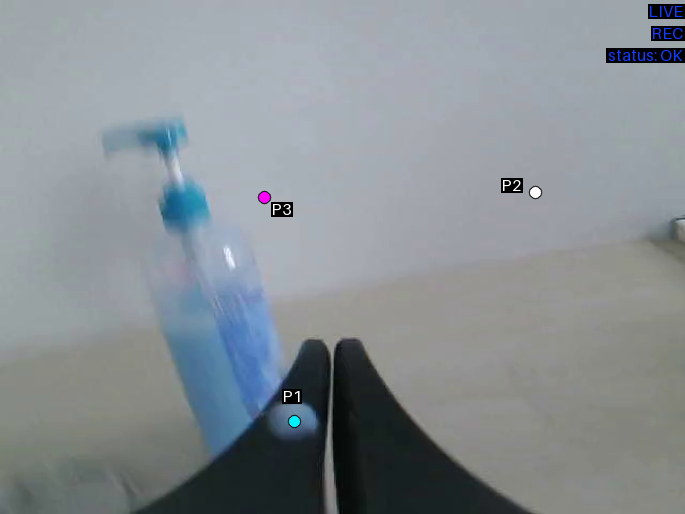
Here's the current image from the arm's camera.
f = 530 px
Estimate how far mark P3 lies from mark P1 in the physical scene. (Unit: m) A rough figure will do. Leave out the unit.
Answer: 0.57
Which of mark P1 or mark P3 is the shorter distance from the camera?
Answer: mark P1
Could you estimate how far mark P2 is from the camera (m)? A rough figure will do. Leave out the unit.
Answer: 0.65
